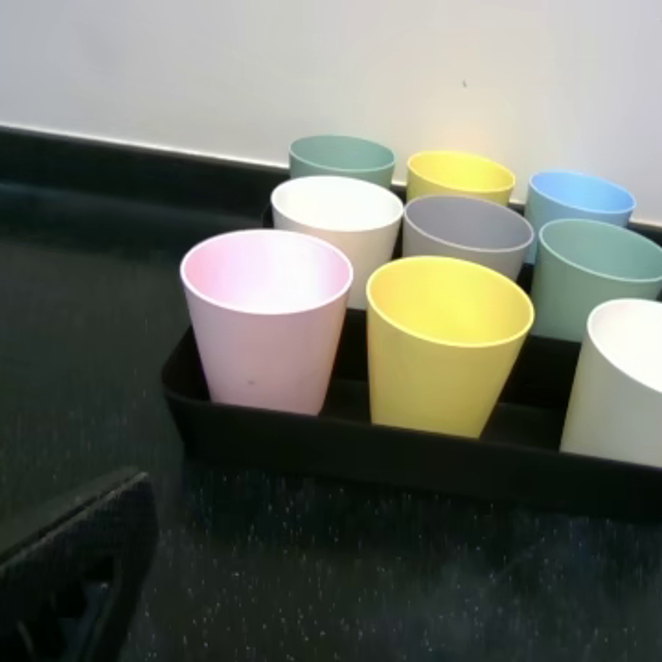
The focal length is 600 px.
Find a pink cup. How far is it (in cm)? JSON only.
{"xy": [269, 319], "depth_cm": 24.1}
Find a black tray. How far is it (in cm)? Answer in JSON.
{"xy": [440, 471], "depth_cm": 27.6}
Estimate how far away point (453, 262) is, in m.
0.29
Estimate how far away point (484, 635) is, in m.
0.23
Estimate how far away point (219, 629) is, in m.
0.22
